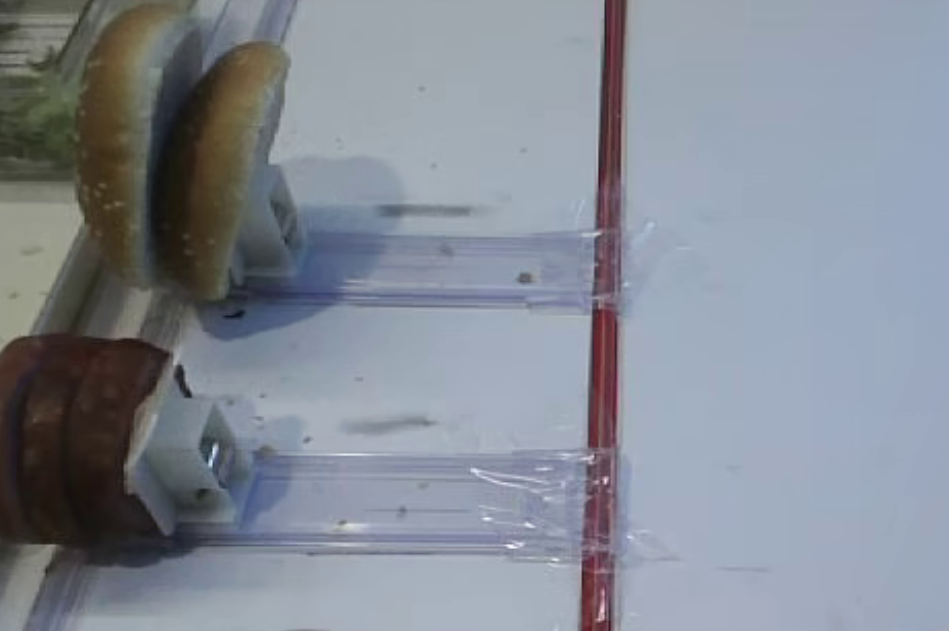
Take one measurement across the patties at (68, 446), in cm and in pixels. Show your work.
True span ≈ 6.3 cm
Opposite edges: (67, 545), (70, 332)
Span in the image = √((70 − 67)² + (545 − 332)²) = 213 px
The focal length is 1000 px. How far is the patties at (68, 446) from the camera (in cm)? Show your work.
Distance from the camera = focal length × true span ÷ span in the image = 1000 × 6.3 ÷ 213 = 29.6 cm
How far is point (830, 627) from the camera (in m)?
0.311
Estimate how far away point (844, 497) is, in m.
0.339
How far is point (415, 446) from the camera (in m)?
0.350
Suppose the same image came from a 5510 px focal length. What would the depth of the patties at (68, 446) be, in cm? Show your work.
Distance from the camera = focal length × true span ÷ span in the image = 5510 × 6.3 ÷ 213 = 163.0 cm
